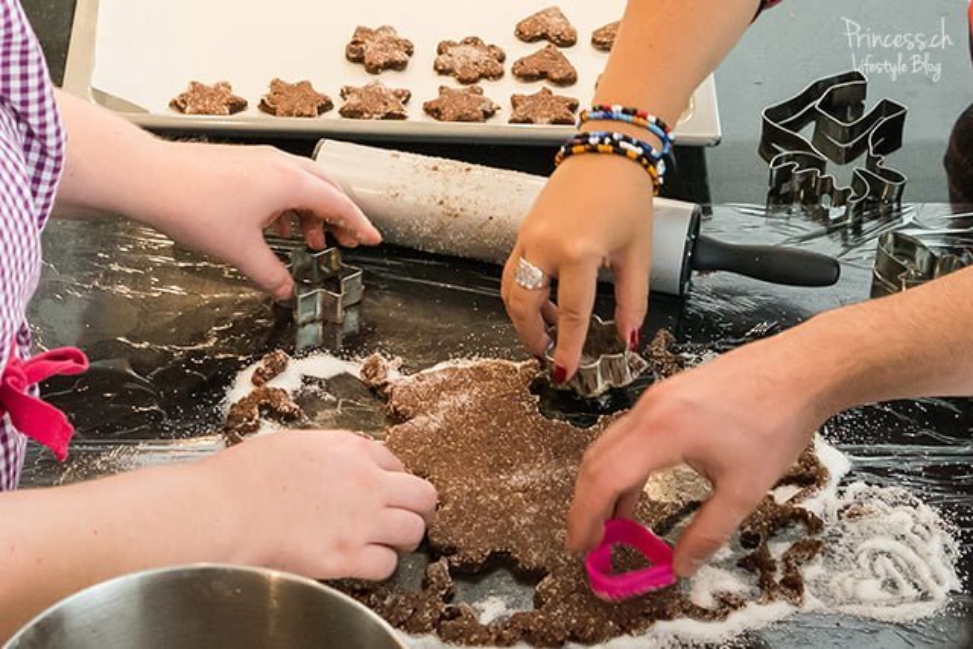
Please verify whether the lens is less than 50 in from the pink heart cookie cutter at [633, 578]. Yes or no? Yes
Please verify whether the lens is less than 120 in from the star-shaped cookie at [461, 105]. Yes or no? Yes
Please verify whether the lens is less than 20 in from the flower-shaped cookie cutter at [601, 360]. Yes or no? No
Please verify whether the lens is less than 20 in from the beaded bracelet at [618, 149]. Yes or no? No
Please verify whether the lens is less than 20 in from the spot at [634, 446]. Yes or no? No
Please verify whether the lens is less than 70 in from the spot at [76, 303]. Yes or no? Yes
